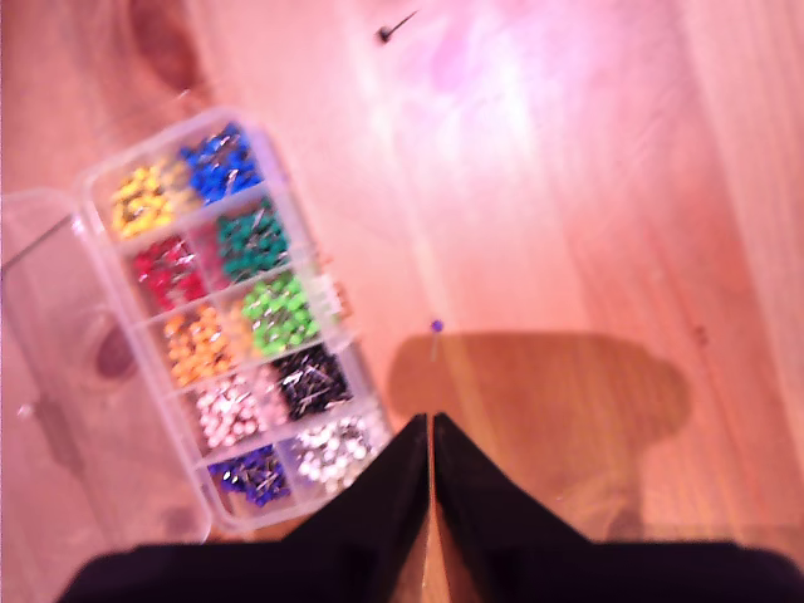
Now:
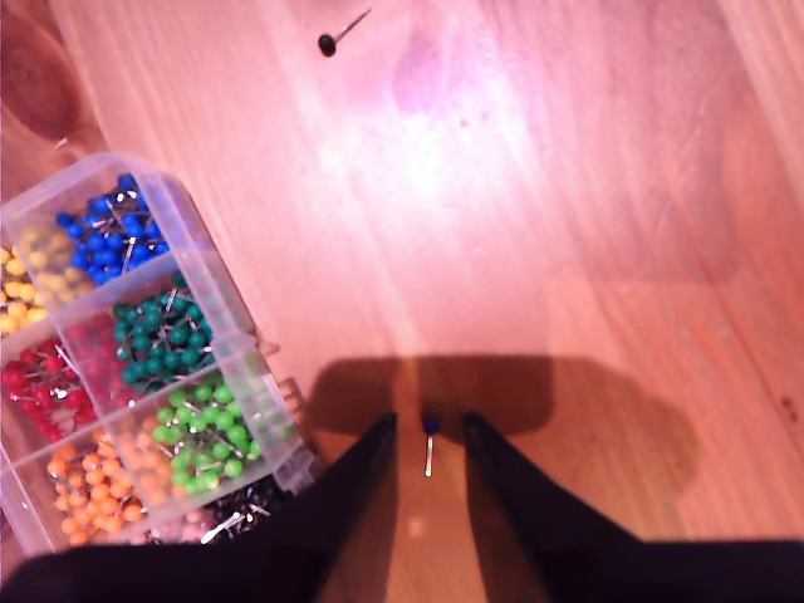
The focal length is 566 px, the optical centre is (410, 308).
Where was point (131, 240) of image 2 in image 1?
[234, 171]
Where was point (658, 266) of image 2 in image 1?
[615, 222]
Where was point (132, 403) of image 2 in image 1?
[228, 287]
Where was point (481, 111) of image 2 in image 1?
[495, 93]
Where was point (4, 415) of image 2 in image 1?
[134, 289]
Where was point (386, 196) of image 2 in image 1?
[418, 153]
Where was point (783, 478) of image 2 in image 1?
[690, 385]
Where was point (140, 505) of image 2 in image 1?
[228, 360]
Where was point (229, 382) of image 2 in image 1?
[297, 278]
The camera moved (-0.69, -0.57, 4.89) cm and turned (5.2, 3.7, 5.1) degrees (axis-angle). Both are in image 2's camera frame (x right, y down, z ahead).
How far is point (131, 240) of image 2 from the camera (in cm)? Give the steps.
Match in image 1: (234, 171)
Lens distortion: small
With the camera's turn undone = (234, 171) rotated by (-5.2, -3.7, -5.1) degrees = (187, 240)
Disparity in x = 187 − 131 = 56 px
Pixels from centre = 187 − 410 = -223 px
Depth = (focal length × move right − pixels from centre × move ahead) ÷ disparity = (566 × (-0.69) − (-223) × 4.89) ÷ 56 = (-390.54 − (-1090.47)) ÷ 56 = 699.93 ÷ 56 = 12.5 cm
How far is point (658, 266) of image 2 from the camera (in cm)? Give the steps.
Match in image 1: (615, 222)
Lens distortion: small
With the camera's turn undone = (615, 222) rotated by (-5.2, -3.7, -5.1) degrees = (567, 259)
Disparity in x = 567 − 658 = -91 px
Pixels from centre = 567 − 410 = 157 px
Depth = (focal length × move right − pixels from centre × move ahead) ÷ disparity = (566 × (-0.69) − 157 × 4.89) ÷ (-91) = (-390.54 − 767.73) ÷ (-91) = -1158.27 ÷ (-91) = 12.7 cm
